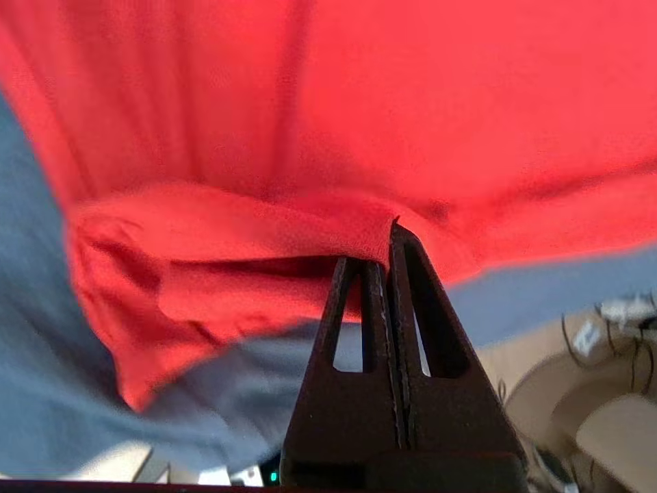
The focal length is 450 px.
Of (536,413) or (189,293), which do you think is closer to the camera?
(189,293)

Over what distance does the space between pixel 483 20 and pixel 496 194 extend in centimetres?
9.3

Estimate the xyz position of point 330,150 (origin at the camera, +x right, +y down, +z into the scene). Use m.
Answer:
(0.001, -0.046, 0.217)

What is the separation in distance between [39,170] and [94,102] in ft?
0.119

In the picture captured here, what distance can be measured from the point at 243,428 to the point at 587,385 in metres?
1.355

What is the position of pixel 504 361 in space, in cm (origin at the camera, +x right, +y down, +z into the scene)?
(46.3, 30.4, 115.9)

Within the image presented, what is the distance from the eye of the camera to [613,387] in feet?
4.199

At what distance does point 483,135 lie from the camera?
24.3 cm

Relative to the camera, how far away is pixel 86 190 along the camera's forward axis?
0.194 meters

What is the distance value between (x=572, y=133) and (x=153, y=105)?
0.752 feet

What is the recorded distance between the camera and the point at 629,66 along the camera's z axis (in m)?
0.255

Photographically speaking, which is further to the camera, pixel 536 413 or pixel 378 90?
pixel 536 413

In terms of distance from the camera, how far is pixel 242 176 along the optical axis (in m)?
0.209

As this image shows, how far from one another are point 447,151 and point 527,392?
1.183 m

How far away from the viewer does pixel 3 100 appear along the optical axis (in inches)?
7.00

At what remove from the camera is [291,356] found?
0.818ft

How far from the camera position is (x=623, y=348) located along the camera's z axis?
1.288 meters

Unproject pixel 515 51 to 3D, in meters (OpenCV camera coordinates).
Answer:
(0.098, -0.102, 0.232)

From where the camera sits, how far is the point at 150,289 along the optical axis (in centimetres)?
20.1

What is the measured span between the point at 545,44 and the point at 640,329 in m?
1.370
